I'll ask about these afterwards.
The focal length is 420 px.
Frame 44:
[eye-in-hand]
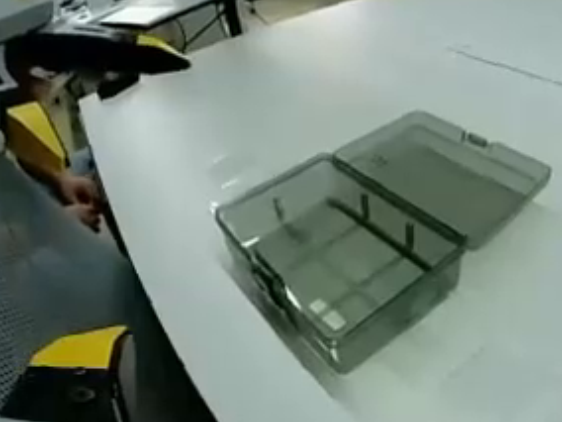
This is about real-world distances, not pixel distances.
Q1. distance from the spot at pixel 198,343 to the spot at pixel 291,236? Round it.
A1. 12 cm

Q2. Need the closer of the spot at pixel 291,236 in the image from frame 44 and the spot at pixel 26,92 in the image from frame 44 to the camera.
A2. the spot at pixel 26,92 in the image from frame 44

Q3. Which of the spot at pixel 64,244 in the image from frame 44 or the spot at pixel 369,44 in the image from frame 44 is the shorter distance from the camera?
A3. the spot at pixel 64,244 in the image from frame 44

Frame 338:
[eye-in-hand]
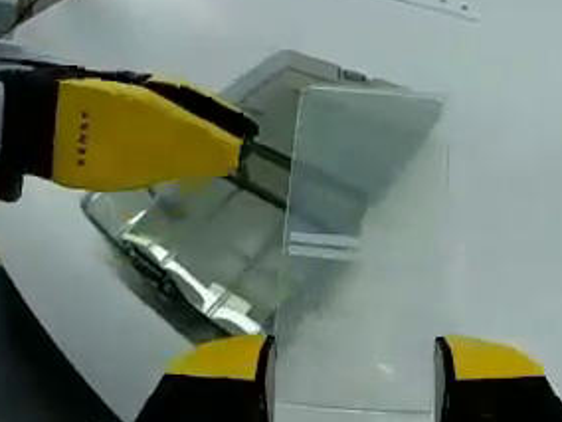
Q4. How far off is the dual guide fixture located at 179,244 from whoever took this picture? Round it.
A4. 30 cm

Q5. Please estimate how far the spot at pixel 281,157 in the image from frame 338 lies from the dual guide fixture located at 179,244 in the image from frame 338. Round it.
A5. 10 cm

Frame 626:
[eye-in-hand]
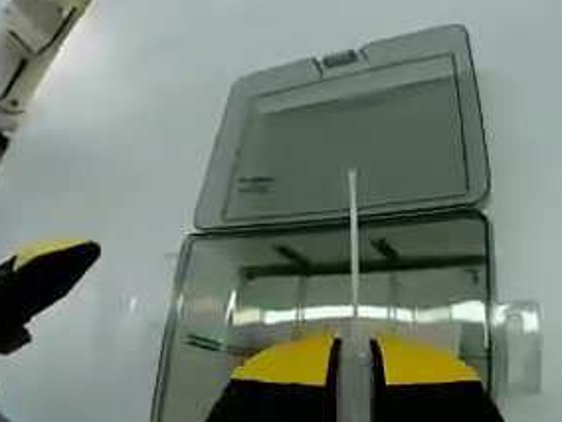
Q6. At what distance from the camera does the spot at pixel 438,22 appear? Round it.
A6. 27 cm

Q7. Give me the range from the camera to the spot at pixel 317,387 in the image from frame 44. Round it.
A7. 25 cm

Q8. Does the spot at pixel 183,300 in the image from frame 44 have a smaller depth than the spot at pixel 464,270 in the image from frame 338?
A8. no

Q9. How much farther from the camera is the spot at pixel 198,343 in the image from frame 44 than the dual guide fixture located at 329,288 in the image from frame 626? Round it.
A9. 7 cm

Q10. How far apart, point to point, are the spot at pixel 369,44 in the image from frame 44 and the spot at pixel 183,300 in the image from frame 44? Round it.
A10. 59 cm

